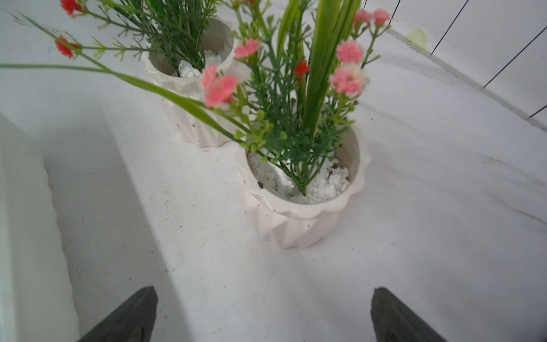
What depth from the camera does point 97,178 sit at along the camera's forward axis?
0.211m

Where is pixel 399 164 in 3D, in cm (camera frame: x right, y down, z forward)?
(12.6, -0.6, 22.9)

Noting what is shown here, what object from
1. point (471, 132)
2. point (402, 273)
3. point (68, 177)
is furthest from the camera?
point (471, 132)

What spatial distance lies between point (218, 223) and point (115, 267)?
0.090 m

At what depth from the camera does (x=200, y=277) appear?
17.4cm

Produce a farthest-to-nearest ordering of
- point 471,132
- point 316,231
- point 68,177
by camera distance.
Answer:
point 471,132, point 68,177, point 316,231

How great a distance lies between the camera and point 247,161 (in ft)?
0.437

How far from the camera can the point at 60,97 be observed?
0.259m

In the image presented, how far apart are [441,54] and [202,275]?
391mm

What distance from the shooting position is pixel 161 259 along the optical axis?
0.587 ft

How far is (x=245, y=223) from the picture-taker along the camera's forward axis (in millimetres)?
196

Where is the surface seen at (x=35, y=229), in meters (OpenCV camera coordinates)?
(-0.169, 0.038, 0.146)

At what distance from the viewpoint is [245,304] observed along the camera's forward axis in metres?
0.167

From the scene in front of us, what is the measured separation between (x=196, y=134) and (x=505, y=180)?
304mm

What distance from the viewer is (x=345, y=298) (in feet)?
0.562

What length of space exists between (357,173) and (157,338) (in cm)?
17.6

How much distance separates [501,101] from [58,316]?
475mm

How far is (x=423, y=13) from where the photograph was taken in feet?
1.008

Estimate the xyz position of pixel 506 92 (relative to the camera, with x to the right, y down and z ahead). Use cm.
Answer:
(28.0, -8.9, 28.1)

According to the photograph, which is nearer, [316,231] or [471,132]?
[316,231]

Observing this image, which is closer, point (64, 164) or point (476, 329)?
point (476, 329)

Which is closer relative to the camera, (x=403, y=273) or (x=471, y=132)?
(x=403, y=273)
